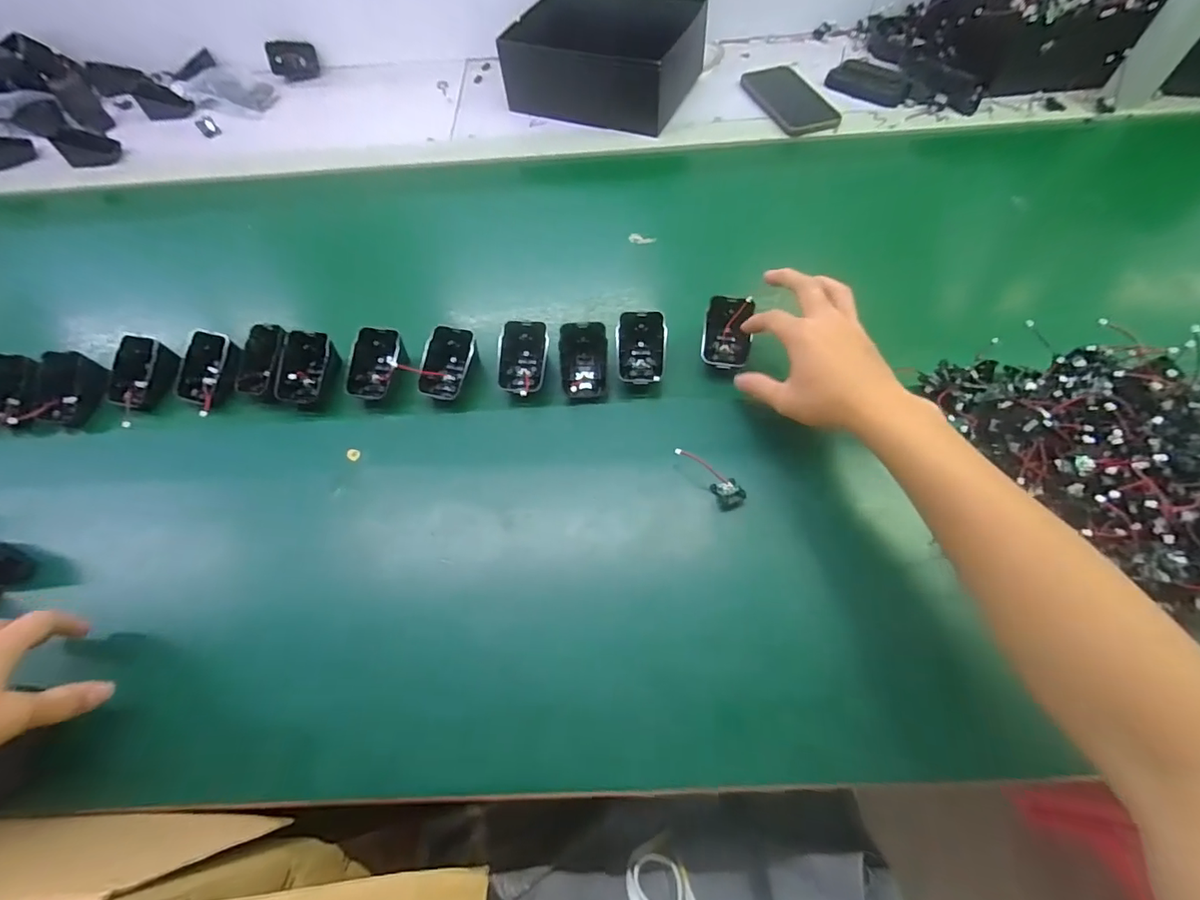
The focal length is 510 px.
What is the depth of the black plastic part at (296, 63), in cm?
79.4
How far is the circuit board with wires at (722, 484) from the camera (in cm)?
41.1
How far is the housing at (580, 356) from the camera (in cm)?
47.5
